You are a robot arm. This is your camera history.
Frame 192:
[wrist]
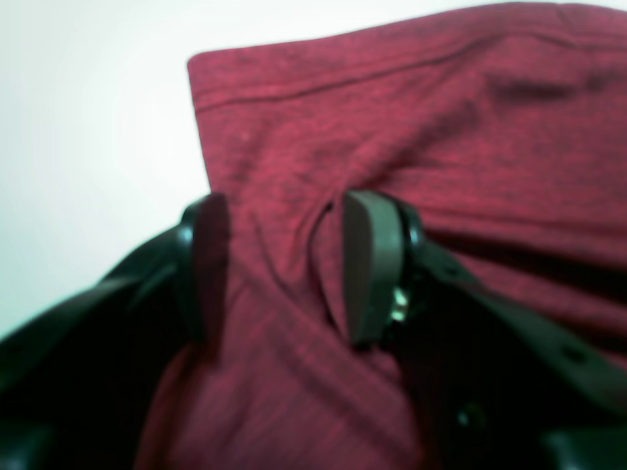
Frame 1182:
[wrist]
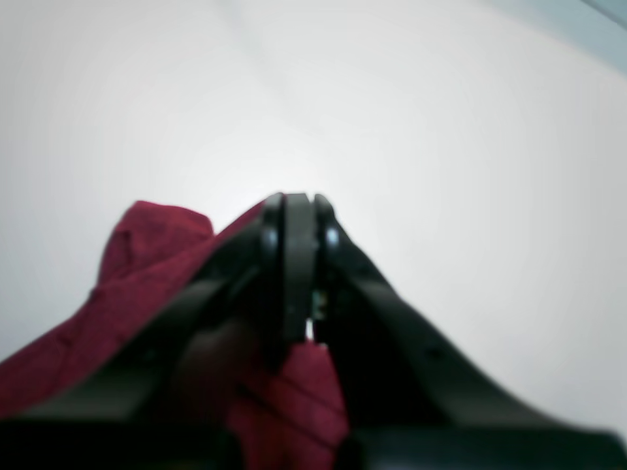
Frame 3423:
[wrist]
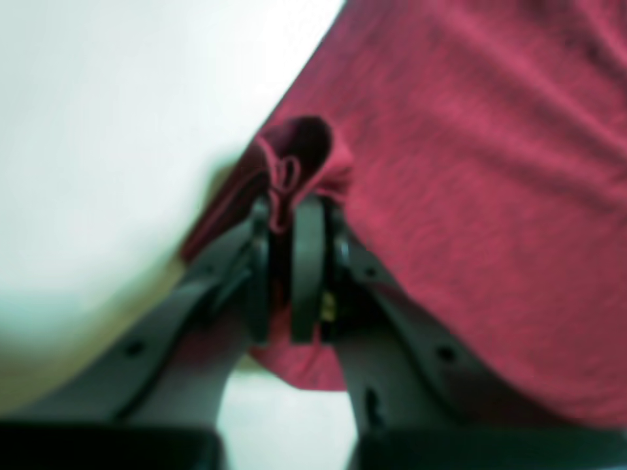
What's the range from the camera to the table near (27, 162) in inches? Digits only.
5.1

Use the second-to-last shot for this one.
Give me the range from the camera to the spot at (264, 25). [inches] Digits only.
9.6

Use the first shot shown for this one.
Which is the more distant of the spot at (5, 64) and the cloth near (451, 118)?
spot at (5, 64)

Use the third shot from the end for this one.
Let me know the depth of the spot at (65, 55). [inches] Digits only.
6.2

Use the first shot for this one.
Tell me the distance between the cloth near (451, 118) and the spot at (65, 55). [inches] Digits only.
6.7

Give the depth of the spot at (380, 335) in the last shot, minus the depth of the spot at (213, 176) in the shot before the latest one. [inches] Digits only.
-4.8

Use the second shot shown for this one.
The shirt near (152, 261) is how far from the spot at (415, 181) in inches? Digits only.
6.2

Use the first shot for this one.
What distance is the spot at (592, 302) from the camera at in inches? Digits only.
4.2

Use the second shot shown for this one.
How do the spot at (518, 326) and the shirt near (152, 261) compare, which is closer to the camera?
shirt near (152, 261)

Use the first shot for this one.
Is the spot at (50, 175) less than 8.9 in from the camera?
Yes.

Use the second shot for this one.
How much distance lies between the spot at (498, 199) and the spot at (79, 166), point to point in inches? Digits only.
9.7

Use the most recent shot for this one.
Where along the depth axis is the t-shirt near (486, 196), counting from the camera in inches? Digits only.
7.1

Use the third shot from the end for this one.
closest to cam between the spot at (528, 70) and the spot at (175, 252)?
spot at (175, 252)

